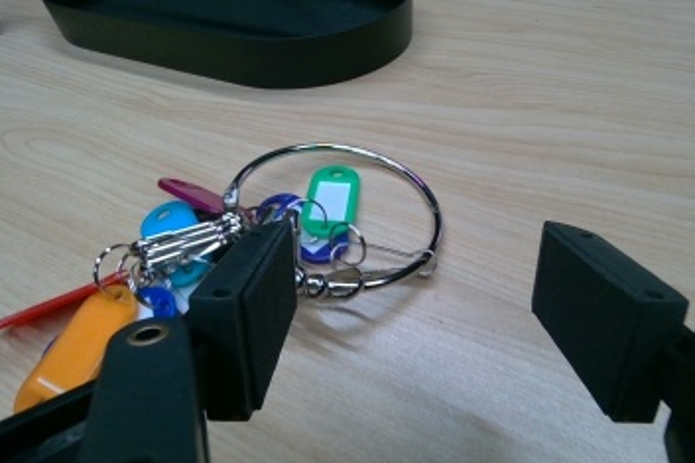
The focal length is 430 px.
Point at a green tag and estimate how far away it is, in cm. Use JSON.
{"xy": [333, 182], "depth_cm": 18.9}
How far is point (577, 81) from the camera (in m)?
0.250
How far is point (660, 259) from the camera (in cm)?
16.1
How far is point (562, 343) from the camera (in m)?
0.089
